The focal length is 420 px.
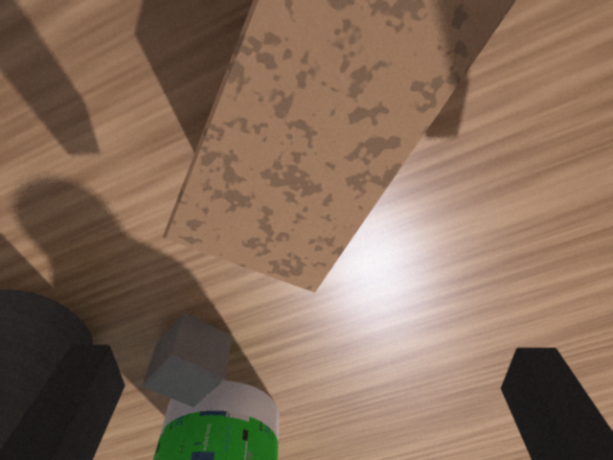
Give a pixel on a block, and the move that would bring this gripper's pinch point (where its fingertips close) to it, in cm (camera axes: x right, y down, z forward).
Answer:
(189, 360), offset (-4.4, 1.3, 4.6)

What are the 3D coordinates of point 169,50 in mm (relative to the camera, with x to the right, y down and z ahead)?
(-37, -48, 112)

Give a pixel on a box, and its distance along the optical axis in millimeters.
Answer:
(320,125), 80 millimeters

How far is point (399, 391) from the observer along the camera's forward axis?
0.199 m

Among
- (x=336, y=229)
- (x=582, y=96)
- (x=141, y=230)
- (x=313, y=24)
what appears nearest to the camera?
(x=313, y=24)

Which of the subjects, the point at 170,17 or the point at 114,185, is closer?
the point at 170,17

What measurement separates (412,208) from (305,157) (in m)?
0.069

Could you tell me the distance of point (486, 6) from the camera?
0.228 feet

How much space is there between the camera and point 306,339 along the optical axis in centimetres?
17.7

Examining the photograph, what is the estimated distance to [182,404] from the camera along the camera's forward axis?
185 millimetres

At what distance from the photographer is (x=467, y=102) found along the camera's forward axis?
0.122 meters

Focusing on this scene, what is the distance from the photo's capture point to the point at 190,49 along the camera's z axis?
0.112 metres

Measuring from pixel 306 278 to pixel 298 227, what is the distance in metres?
0.015

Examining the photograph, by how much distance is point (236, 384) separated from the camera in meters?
0.191

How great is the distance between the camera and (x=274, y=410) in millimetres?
198

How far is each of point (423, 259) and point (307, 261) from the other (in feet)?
0.231

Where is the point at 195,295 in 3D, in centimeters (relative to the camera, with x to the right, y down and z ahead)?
(-4.3, 2.5, 16.2)

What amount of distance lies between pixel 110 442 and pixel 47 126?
17.1 centimetres

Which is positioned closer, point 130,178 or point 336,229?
point 336,229
